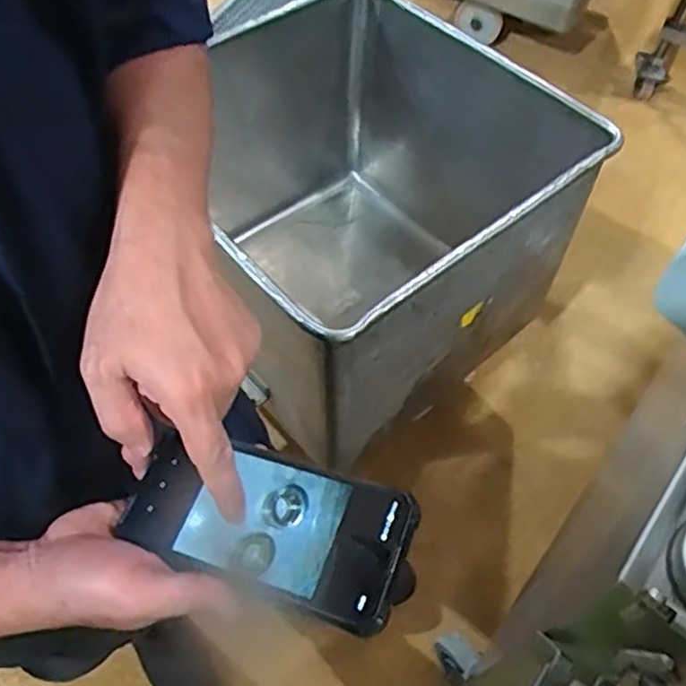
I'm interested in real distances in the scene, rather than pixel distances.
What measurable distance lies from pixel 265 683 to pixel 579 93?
7.443ft

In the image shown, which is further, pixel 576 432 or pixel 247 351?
pixel 576 432

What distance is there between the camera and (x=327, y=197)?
1.922 m

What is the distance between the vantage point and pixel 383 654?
1.349 m

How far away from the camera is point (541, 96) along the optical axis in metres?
1.342

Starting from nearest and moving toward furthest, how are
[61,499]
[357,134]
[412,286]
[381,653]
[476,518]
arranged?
[61,499] < [412,286] < [381,653] < [476,518] < [357,134]

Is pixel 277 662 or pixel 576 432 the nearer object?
pixel 277 662

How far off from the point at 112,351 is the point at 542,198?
90.8 cm

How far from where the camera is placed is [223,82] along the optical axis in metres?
1.463

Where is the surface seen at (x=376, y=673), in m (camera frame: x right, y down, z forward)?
(0.064, 0.633, 1.338)

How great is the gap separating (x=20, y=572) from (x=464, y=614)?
123.9 centimetres

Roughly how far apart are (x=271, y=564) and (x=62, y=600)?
0.375ft

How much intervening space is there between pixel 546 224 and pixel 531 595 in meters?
0.643

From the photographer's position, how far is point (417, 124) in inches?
64.44

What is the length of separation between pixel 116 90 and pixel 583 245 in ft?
6.728

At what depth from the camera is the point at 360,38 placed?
5.059 ft

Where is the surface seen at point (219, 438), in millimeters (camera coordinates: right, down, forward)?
(-68, 53, 385)

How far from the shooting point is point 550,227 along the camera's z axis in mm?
1275

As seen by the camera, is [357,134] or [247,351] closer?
[247,351]

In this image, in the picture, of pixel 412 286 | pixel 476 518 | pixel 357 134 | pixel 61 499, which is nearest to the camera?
pixel 61 499

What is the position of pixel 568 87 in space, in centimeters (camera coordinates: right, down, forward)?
(83.9, -94.9, 258.2)

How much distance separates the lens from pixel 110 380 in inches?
14.96

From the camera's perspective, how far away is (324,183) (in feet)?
6.267
